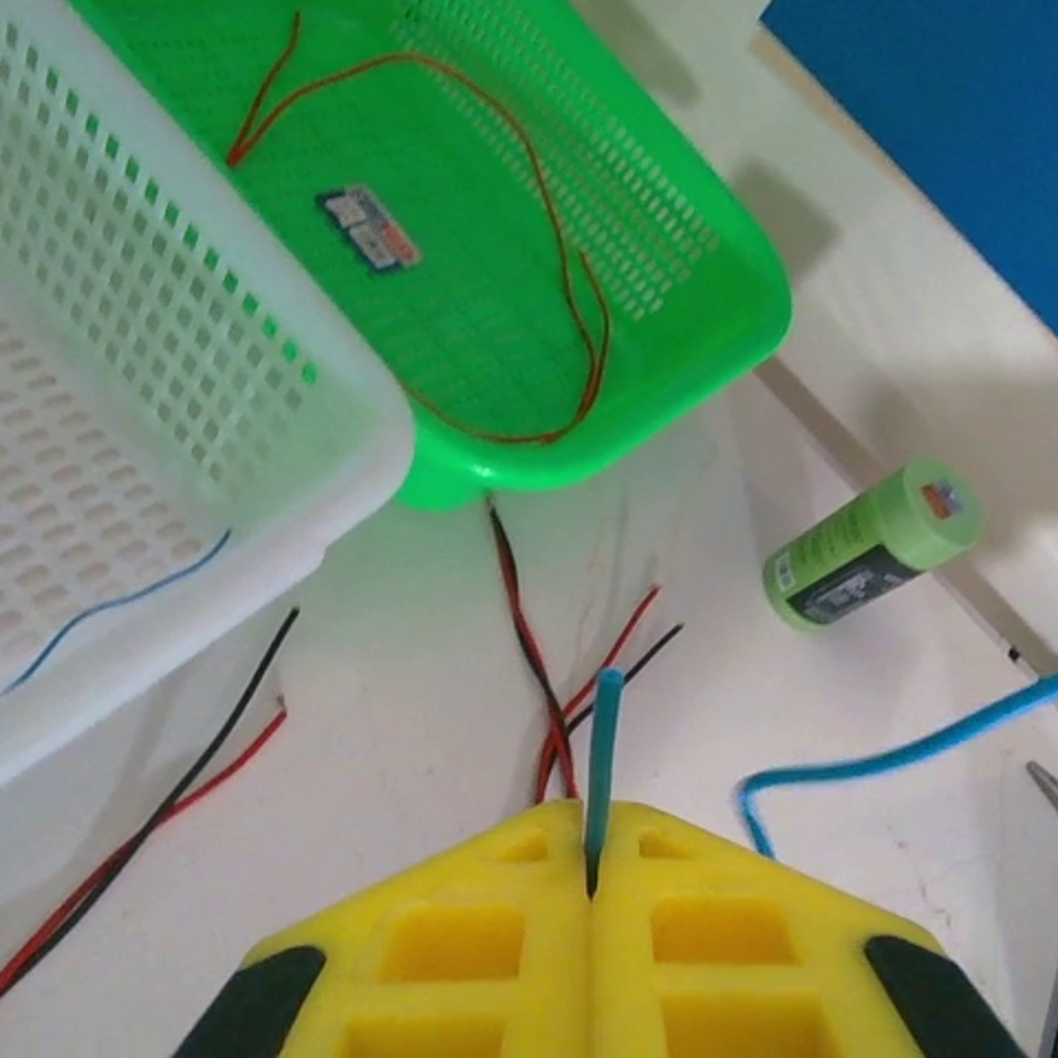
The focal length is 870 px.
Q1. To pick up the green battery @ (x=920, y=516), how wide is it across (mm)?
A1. 46 millimetres

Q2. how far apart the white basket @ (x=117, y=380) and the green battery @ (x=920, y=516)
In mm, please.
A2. 346 millimetres

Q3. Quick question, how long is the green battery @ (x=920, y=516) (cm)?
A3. 11.6 centimetres

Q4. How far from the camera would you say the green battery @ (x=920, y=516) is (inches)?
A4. 15.6 inches

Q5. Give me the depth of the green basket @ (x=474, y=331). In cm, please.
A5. 45.6 centimetres

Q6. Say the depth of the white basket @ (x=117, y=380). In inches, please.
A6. 13.2 inches

